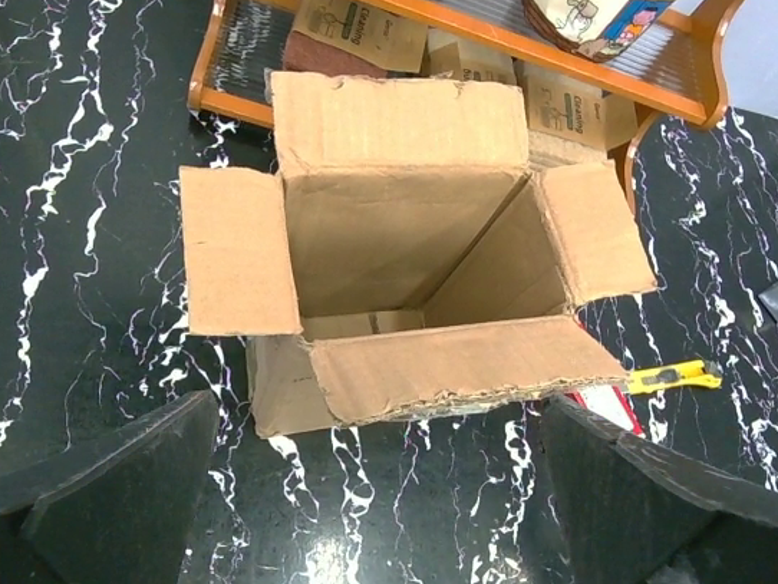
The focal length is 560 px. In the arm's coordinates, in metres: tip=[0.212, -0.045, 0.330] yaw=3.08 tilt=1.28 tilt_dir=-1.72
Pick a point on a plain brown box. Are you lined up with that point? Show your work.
Plain brown box: pixel (404, 276)
Going straight down, the gripper lands at: (257, 506)
Gap right in the picture ≈ 0.093 m
Gap up in the picture ≈ 0.177 m
Picture right, in the arm's axes = (cos(yaw), sin(yaw)) = (cos(3.08), sin(3.08)) = (-0.998, 0.062)
Picture up, in the arm's axes = (-sin(yaw), cos(yaw)) = (-0.062, -0.998)
Move = gap right * picture right + gap up * picture up = 0.093 * (-0.998, 0.062) + 0.177 * (-0.062, -0.998) = (-0.104, -0.171) m
New position = tip + move = (0.212, -0.045) + (-0.104, -0.171) = (0.108, -0.216) m
Length of the move = sqrt((-0.104)^2 + (-0.171)^2) = 0.200 m
Lined up (within 0.02 m)? 0.200 >= 0.02, so no
